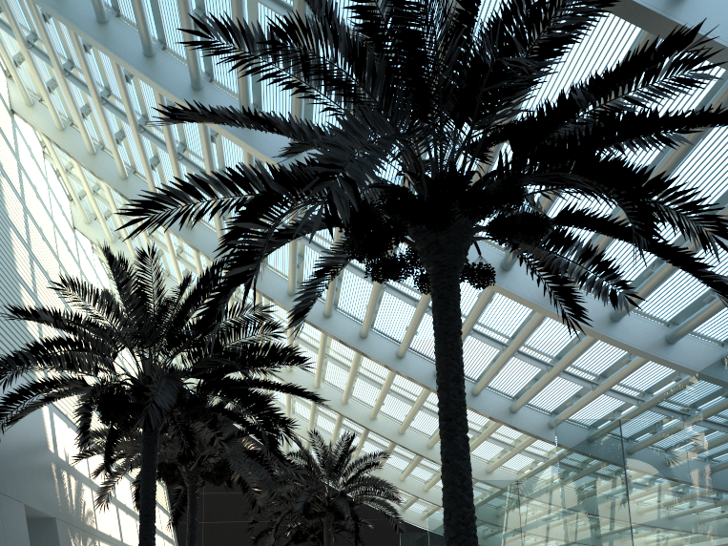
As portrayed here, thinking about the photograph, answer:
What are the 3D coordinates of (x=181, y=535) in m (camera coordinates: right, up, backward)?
(-7.81, -11.19, -34.59)

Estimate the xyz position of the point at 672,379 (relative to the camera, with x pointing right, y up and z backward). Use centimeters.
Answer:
(571, -196, -1515)

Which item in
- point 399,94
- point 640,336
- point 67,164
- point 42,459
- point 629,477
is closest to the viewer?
point 629,477

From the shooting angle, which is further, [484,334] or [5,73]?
[5,73]

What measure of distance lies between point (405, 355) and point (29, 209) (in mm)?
9251

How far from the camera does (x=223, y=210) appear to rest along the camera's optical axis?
7322mm

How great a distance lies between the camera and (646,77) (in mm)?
7021

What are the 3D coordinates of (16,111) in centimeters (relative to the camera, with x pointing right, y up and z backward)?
(-813, 372, -2048)

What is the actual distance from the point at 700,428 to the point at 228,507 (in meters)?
32.7

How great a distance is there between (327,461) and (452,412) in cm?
1837

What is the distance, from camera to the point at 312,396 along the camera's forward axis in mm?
12385

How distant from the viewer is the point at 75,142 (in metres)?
20.3

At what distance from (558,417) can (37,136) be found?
15.7 metres

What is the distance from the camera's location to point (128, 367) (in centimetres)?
3151

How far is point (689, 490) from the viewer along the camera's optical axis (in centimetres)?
500

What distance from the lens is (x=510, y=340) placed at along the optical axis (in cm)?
1627

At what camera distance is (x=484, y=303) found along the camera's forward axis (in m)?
14.6

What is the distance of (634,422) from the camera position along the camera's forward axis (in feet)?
19.2

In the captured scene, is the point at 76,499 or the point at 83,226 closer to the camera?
the point at 76,499

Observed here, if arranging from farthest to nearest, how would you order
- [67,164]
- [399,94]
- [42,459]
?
[67,164] > [42,459] > [399,94]

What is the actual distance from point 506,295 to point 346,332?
21.0ft

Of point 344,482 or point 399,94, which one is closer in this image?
point 399,94

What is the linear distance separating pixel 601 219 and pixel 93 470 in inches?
561
